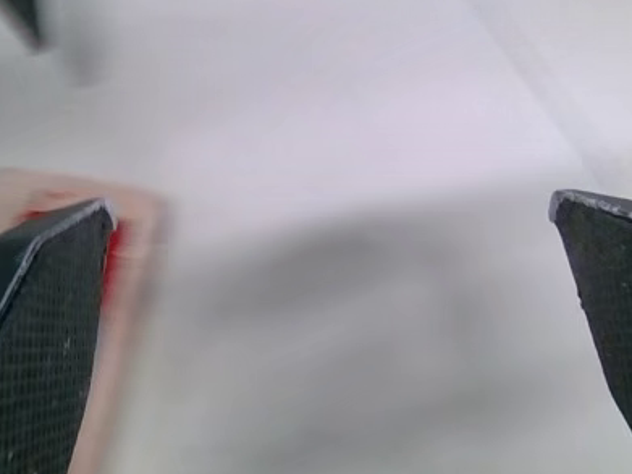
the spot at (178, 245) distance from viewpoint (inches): 7.5
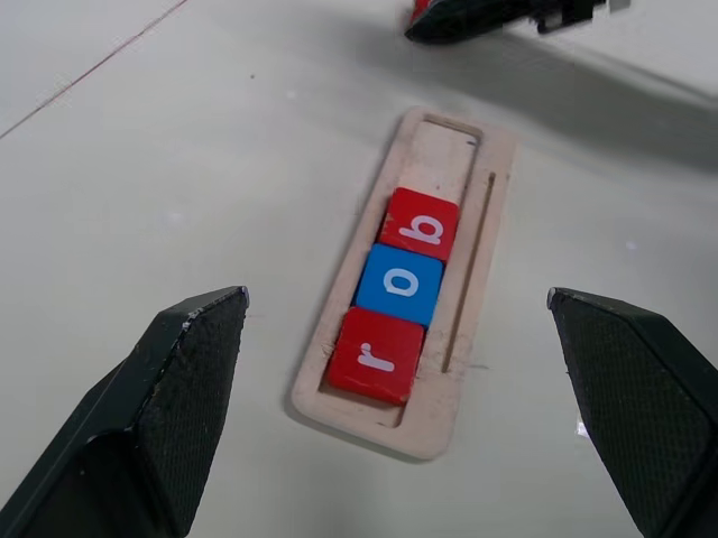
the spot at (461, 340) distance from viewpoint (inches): 6.6
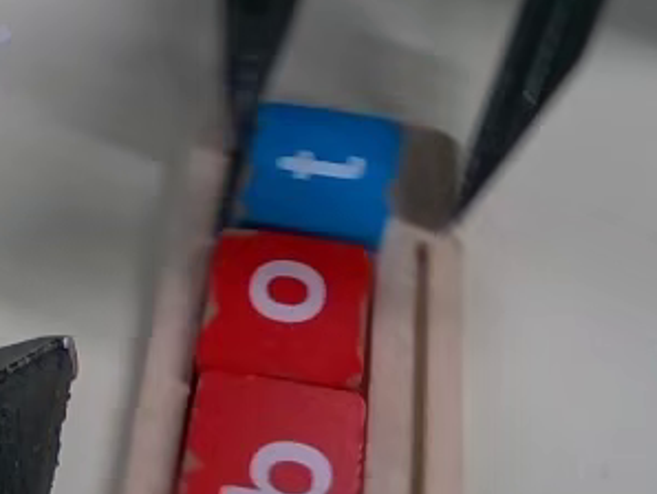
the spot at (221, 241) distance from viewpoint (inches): 6.7
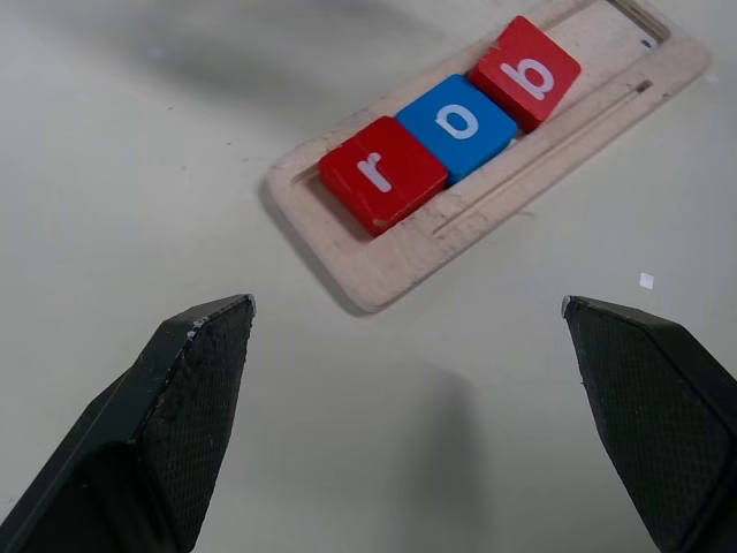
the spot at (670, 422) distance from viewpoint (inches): 2.6
